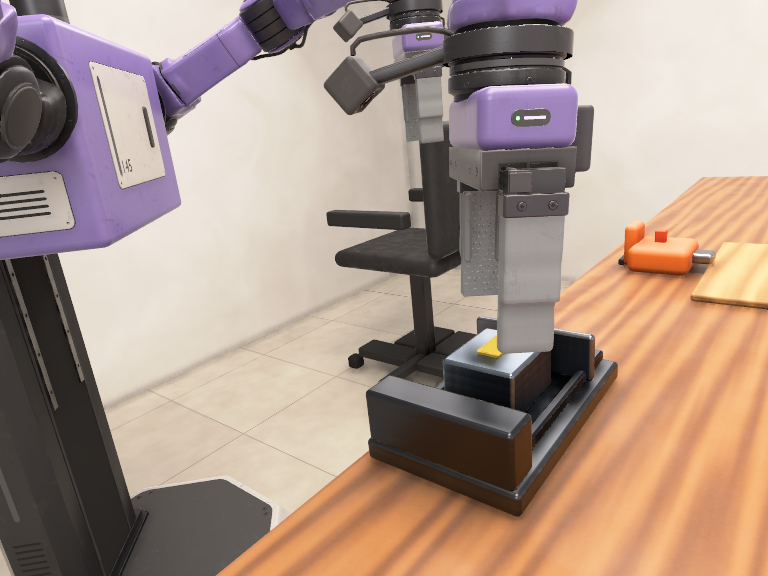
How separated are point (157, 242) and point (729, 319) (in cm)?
203.1

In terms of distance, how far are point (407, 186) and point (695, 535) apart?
3.182m

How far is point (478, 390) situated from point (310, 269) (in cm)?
247.4

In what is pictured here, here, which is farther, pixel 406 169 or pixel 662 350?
pixel 406 169

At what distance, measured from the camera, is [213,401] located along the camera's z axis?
1969 mm

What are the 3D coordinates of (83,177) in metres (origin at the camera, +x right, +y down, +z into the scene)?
(-0.328, -0.121, 0.571)

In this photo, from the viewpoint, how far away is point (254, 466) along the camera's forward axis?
1.558m

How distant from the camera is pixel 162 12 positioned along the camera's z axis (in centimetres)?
199.4

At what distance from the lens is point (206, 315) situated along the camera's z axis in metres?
2.295

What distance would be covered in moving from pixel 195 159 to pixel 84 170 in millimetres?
1712

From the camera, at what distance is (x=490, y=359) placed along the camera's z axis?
0.329 metres

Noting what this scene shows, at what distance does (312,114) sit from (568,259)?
1.559 m

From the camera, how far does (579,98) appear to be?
2571 millimetres

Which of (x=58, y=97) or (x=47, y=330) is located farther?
(x=47, y=330)

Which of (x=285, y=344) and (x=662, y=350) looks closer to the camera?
(x=662, y=350)

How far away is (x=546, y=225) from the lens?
0.254 meters

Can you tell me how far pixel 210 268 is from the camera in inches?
89.92

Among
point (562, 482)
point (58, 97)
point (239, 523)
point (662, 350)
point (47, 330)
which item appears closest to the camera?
point (562, 482)

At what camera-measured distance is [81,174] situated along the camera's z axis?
0.570m

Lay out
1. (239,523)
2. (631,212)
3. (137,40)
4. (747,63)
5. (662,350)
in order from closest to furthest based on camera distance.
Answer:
(662,350)
(239,523)
(137,40)
(747,63)
(631,212)

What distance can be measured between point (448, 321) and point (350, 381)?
2.239 ft

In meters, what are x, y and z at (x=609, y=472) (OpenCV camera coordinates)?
(0.125, 0.102, 0.289)

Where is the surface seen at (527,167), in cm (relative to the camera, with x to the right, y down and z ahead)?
(7.1, -6.0, 26.0)
